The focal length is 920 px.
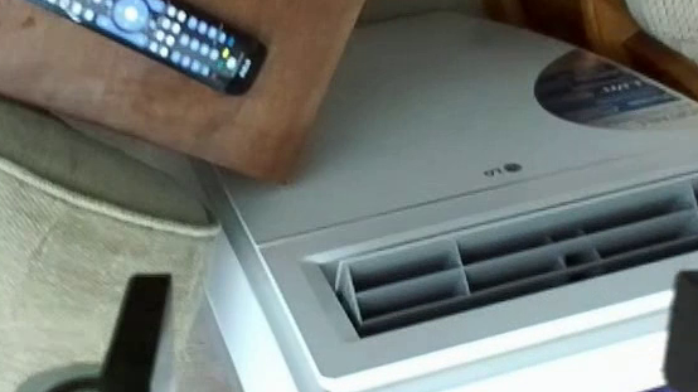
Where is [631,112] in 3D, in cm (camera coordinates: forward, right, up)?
(74.5, 21.7, 6.5)

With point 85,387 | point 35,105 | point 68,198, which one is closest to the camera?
point 85,387

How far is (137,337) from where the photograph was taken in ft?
0.429

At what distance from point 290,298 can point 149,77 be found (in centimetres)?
23.1

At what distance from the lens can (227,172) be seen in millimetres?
777

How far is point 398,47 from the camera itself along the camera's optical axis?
3.353ft

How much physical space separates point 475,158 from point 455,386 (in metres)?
0.199

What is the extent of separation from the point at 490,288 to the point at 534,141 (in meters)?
0.160

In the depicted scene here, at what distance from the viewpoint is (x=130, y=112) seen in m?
0.719

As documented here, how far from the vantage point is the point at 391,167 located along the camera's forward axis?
0.731 metres

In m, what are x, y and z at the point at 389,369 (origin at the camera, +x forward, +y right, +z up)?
(0.564, 0.023, -0.105)

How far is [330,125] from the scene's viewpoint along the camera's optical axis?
0.843 meters

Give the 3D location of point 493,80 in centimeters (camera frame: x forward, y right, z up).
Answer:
(86.7, 13.0, 10.7)

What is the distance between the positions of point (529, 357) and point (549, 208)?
0.099 m

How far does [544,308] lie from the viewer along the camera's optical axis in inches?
23.26

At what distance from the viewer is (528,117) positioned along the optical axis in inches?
30.27

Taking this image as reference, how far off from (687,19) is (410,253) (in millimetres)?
381

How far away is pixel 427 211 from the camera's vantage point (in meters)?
0.651

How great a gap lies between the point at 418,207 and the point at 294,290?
11.5 centimetres

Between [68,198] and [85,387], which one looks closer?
[85,387]

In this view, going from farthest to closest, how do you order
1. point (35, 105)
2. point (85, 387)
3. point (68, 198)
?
point (35, 105) > point (68, 198) > point (85, 387)
